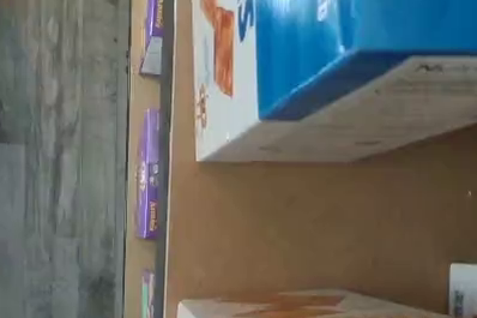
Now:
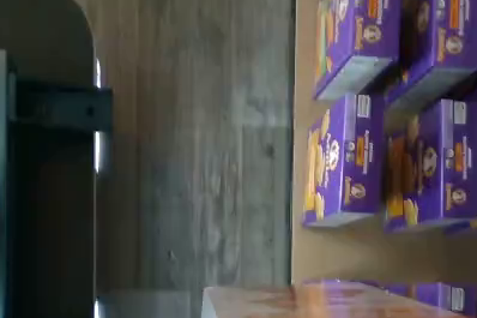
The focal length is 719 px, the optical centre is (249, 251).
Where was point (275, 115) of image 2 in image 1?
out of view
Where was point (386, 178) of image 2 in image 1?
hidden
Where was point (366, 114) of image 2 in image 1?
out of view
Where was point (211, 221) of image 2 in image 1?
[48, 71]
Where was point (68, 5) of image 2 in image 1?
out of view
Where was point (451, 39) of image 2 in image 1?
out of view
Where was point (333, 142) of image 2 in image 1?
out of view
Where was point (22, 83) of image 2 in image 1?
out of view
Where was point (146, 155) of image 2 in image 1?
out of view
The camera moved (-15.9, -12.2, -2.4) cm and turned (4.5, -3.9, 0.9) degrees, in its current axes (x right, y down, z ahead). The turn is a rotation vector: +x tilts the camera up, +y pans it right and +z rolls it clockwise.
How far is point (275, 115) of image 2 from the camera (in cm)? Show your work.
Match in image 1: out of view, so can't triangulate
Depth ≈ 110.5 cm
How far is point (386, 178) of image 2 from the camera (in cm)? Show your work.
Match in image 1: hidden, so can't triangulate
Depth ≈ 102.7 cm
